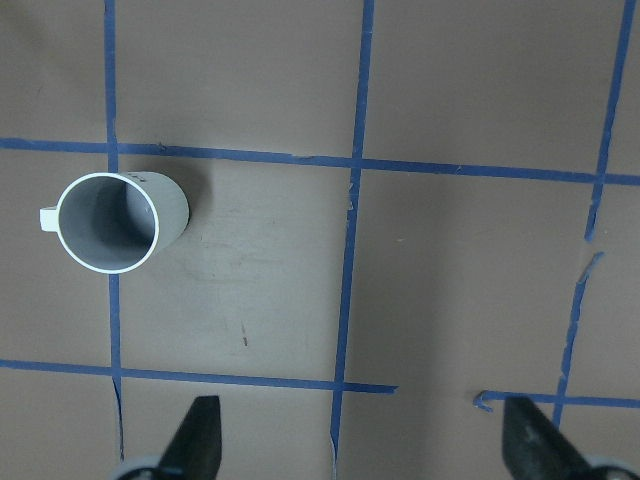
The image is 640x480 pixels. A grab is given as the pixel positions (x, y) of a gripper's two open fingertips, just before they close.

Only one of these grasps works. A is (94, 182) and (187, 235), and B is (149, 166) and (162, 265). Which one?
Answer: B

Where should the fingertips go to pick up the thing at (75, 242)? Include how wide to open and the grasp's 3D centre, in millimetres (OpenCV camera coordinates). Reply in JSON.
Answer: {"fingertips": [[102, 169], [142, 266]], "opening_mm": 90, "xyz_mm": [-173, -20, 403]}

